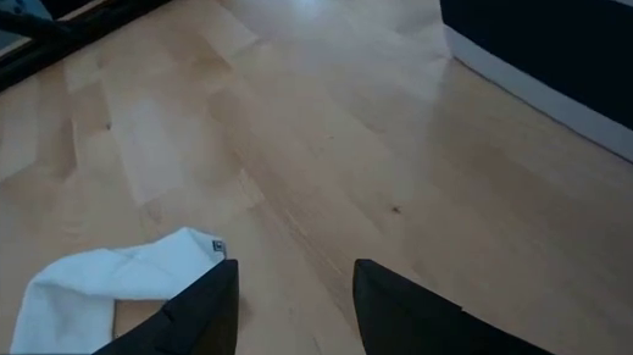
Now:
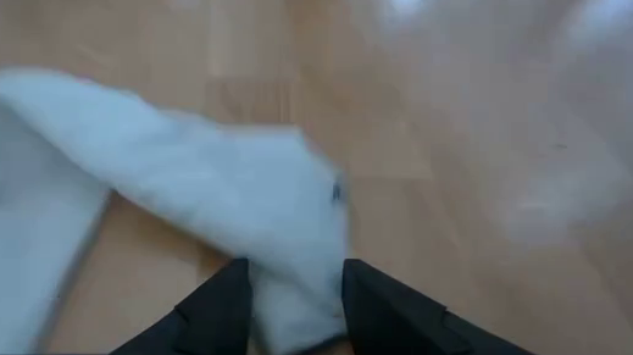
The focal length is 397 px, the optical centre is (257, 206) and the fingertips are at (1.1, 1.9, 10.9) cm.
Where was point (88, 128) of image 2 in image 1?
[88, 276]
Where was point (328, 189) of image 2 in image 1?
[210, 246]
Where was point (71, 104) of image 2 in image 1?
[75, 267]
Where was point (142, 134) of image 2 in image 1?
[113, 263]
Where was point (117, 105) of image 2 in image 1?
[96, 258]
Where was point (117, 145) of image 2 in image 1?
[105, 275]
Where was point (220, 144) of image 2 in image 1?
[150, 254]
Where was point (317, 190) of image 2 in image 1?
[205, 253]
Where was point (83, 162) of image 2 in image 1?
[92, 292]
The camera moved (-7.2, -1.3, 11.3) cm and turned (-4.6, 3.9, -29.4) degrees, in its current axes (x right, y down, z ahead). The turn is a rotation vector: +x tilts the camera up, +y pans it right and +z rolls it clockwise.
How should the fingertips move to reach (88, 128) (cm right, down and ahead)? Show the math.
In image 1: (88, 276)
Lens distortion: small
Without the rotation = (88, 276) rotated by (4.6, -3.9, 29.4) degrees = (51, 145)
Parallax in x = 51 - 88 = -37 px
Pixels from centre = 51 - 257 = -206 px
Depth = (focal length * move right - pixels from centre * move ahead) / parallax = (397 * (-7.2) - (-206) * 11.3) / (-37) = (-2858.4 - (-2327.8)) / (-37) = -530.6 / (-37) = 14.3 cm
Right of the camera = (x - centre x) * depth / focal length = (88 - 257) * 14.3 / 397 = -6.1 cm
Down from the camera = (y - centre y) * depth / focal length = (128 - 206) * 14.3 / 397 = -2.8 cm
Offset = (right, down, depth) - fingertips = (-6.1, -2.8, 14.3) - (1.1, 1.9, 10.9) = (-7.2, -4.7, 3.4) cm
If I closed now, would that point be between the fingertips? no
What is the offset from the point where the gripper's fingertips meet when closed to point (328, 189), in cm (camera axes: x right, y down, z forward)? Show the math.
In image 1: (210, 246)
Lens distortion: small
Without the rotation = (210, 246) rotated by (4.6, -3.9, 29.4) degrees = (178, 180)
Parallax in x = 178 - 328 = -150 px
Pixels from centre = 178 - 257 = -79 px
Depth = (focal length * move right - pixels from centre * move ahead) / parallax = (397 * (-7.2) - (-79) * 11.3) / (-150) = (-2858.4 - (-892.7)) / (-150) = -1965.7 / (-150) = 13.1 cm
Right of the camera = (x - centre x) * depth / focal length = (328 - 257) * 13.1 / 397 = 2.3 cm
Down from the camera = (y - centre y) * depth / focal length = (189 - 206) * 13.1 / 397 = -0.6 cm
Offset = (right, down, depth) - fingertips = (2.3, -0.6, 13.1) - (1.1, 1.9, 10.9) = (1.2, -2.5, 2.2) cm
If I closed now, would that point be between the fingertips? no
